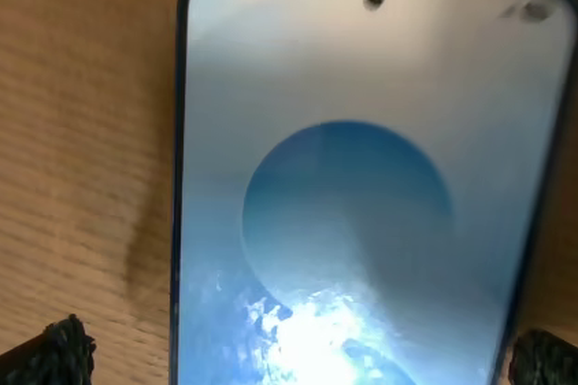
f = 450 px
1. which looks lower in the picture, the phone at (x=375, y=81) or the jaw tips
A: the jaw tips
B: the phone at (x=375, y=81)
A: the jaw tips
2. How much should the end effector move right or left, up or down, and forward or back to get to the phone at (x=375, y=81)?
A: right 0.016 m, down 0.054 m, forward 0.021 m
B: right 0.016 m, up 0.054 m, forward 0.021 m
B: right 0.016 m, up 0.054 m, forward 0.021 m
